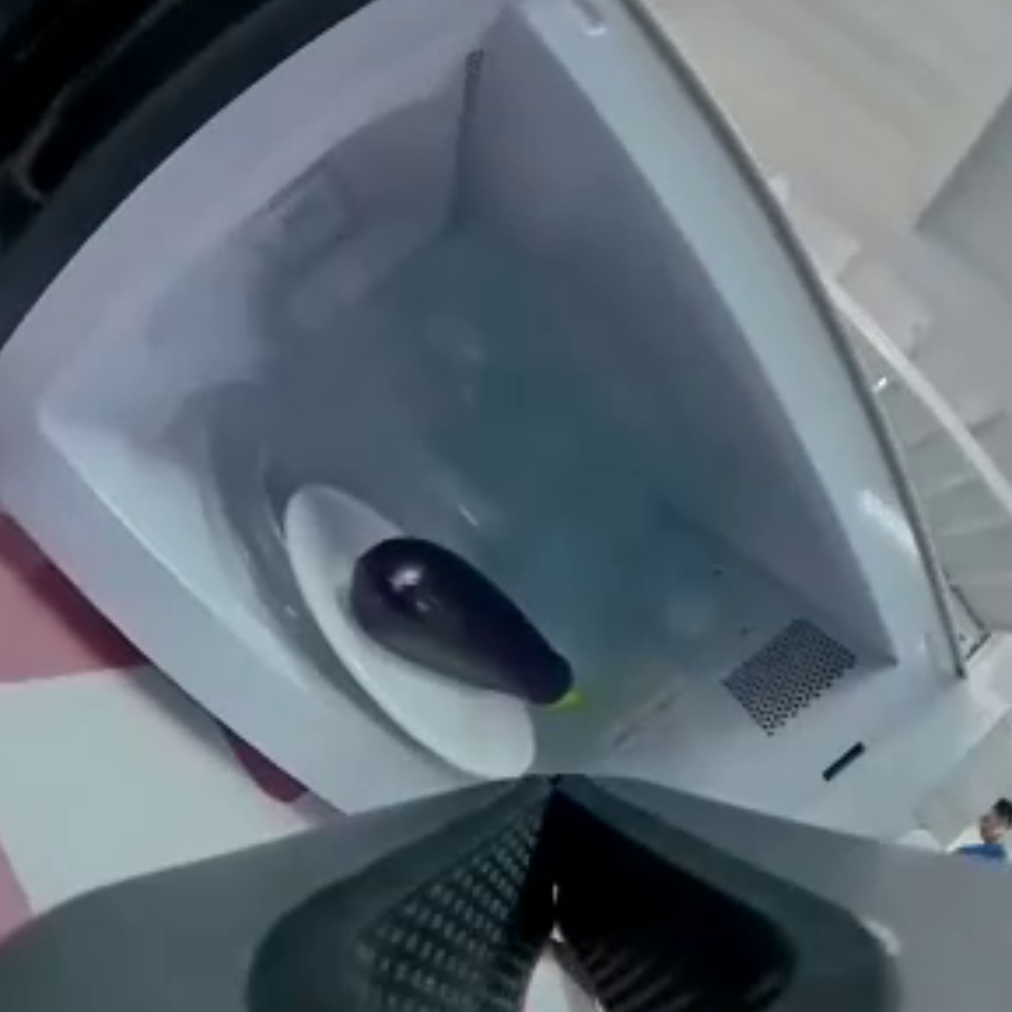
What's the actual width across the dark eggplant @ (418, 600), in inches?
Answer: 1.6 inches.
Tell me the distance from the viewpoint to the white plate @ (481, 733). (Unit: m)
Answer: 0.201 meters.
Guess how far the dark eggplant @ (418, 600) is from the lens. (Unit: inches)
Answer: 7.1 inches.
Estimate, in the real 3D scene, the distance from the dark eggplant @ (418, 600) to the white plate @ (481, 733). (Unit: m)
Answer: 0.063 meters.
